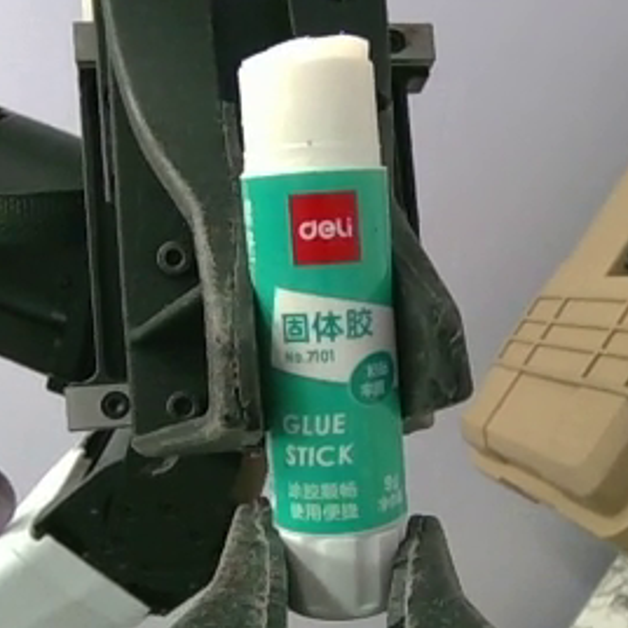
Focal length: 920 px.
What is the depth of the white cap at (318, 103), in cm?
11.8
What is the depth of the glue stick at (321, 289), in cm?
11.8
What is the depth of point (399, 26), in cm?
20.8
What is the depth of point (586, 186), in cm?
77.7
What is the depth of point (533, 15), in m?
0.745
